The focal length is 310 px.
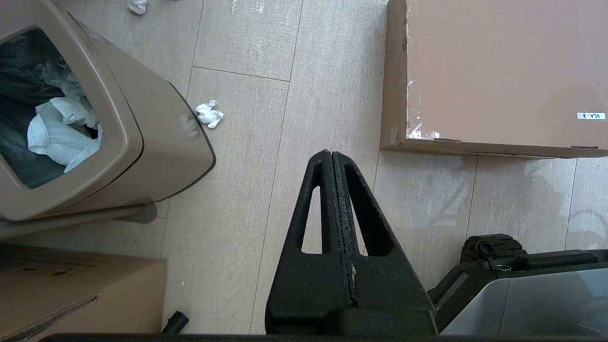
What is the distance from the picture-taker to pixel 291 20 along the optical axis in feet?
2.108

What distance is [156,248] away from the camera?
0.653 m

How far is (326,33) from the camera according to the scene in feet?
2.097

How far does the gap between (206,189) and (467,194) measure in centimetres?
53.3

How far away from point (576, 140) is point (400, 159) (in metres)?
0.274

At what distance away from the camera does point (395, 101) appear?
0.531m

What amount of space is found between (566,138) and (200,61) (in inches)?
26.59

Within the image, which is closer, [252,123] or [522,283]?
[522,283]

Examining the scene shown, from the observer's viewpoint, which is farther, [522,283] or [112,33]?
[112,33]

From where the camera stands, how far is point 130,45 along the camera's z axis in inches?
25.97

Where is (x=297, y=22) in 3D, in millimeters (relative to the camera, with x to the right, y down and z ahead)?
(-15, -320, 642)

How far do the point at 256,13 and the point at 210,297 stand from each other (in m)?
0.606

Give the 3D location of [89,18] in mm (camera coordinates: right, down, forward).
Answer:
(-470, -341, 664)

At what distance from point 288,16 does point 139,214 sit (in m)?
0.518

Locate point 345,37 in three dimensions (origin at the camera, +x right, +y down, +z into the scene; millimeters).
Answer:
(84, -285, 637)

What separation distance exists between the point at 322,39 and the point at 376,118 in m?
0.201

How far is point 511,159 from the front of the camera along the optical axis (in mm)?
615

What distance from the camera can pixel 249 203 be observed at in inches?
25.35

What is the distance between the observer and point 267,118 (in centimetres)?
64.5

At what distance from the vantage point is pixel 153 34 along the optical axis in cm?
66.0

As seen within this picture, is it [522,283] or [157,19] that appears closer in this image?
[522,283]
